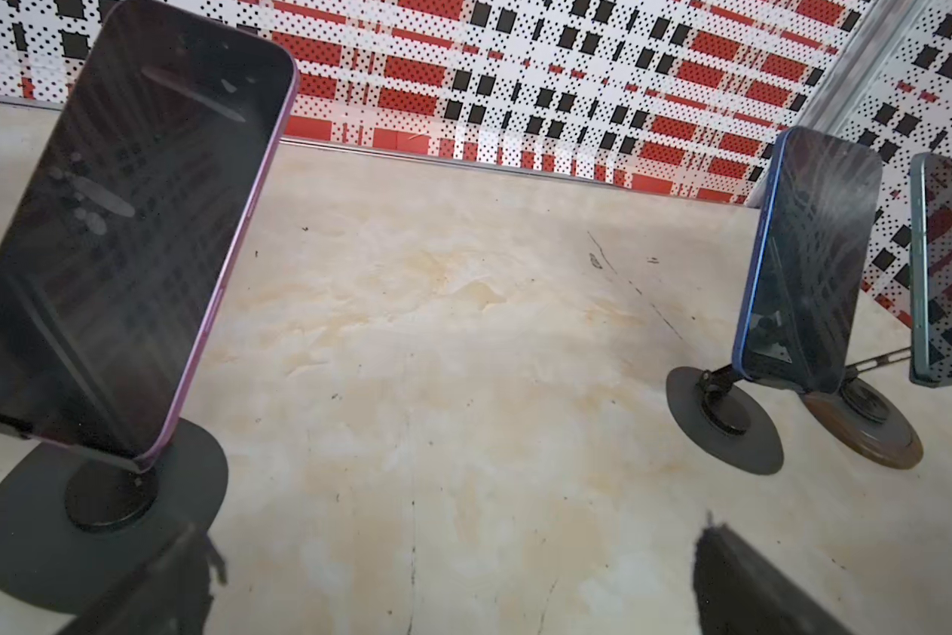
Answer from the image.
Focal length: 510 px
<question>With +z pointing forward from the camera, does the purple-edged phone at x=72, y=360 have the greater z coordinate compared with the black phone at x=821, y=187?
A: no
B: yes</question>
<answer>A</answer>
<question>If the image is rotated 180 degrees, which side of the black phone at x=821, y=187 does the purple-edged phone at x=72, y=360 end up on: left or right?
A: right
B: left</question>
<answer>A</answer>
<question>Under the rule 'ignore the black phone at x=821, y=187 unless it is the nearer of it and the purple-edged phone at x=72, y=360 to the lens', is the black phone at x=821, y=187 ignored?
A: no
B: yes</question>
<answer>B</answer>
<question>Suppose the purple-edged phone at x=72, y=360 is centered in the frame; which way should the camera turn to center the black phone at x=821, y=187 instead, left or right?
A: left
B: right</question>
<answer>B</answer>
